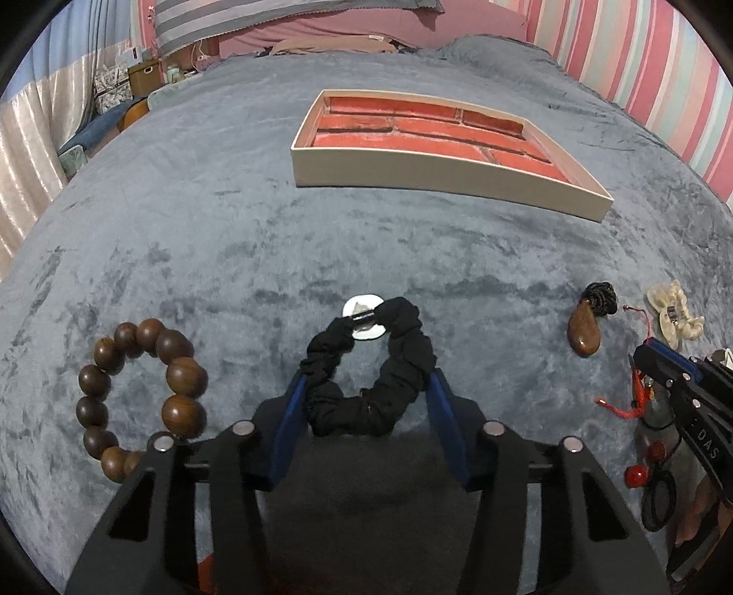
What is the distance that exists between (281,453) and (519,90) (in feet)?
3.701

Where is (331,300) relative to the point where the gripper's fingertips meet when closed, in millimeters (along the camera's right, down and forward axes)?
(-18, -34, 18)

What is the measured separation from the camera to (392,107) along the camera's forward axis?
1.137 ft

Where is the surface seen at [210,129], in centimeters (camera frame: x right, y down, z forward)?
(-22.7, -24.8, 30.9)

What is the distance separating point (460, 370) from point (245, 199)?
0.196m

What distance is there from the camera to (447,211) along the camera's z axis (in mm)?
201

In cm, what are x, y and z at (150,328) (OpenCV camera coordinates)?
(-11.6, 1.5, 11.8)

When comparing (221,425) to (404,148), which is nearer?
(221,425)

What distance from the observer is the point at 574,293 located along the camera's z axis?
0.162 metres

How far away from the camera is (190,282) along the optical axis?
0.151 meters

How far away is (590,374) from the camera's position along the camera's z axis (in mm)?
127

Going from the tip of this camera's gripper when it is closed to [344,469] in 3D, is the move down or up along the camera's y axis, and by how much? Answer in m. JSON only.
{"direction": "down", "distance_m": 0.036}

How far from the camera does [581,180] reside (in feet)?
0.832

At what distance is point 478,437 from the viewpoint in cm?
7.2

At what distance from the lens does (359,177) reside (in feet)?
0.681

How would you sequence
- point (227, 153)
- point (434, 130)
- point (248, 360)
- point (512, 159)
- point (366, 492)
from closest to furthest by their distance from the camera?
point (366, 492) < point (248, 360) < point (227, 153) < point (512, 159) < point (434, 130)

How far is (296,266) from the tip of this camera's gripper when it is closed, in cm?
7.5

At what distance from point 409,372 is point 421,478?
0.047 metres

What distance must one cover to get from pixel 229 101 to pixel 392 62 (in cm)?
71.1

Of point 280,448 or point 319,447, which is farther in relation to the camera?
point 319,447

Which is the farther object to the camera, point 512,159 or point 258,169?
point 512,159

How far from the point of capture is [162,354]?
11.3 centimetres

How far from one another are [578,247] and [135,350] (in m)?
0.337

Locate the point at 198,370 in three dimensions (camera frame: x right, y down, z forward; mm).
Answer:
(-80, 33, 114)

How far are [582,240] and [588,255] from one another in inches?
0.78

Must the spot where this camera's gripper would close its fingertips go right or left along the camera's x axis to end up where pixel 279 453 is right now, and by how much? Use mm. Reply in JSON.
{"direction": "left", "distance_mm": 26}

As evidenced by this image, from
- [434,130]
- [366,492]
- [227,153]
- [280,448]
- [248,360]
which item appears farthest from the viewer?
[434,130]
